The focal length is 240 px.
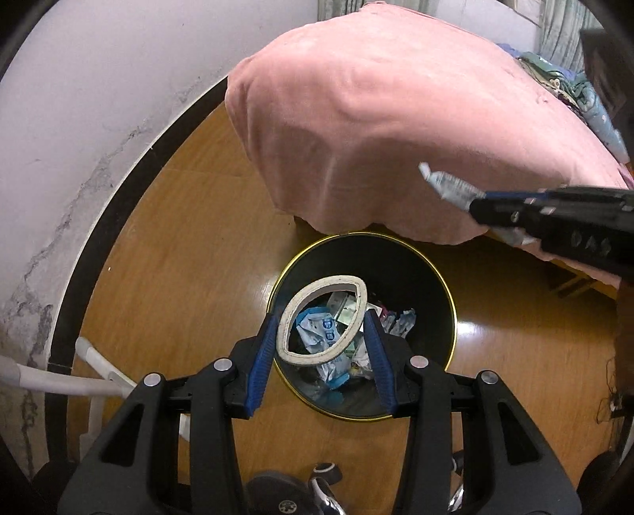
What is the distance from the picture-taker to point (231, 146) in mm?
768

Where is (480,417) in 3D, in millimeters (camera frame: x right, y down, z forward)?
(49, 48, 49)

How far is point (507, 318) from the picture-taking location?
48.8cm

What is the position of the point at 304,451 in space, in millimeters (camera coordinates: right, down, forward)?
(-28, 403, 390)

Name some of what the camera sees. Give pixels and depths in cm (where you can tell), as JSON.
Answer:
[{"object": "tape ring", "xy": [295, 313]}, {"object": "bin", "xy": [440, 285], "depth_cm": 30.0}]

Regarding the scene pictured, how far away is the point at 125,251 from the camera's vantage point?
1.896ft

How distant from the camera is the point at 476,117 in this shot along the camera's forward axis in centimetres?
20.6

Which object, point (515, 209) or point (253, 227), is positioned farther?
point (253, 227)

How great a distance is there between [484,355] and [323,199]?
524mm

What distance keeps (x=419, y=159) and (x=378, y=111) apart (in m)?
0.070

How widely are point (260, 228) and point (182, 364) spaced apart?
0.393m

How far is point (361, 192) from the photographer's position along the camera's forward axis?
0.310 meters

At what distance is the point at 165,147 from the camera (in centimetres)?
70.6

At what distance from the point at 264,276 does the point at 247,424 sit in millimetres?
343

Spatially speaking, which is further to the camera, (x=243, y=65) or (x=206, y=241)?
(x=206, y=241)

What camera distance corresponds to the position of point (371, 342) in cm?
10.2

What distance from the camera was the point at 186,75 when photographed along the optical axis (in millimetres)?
643

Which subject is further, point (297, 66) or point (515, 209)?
point (297, 66)
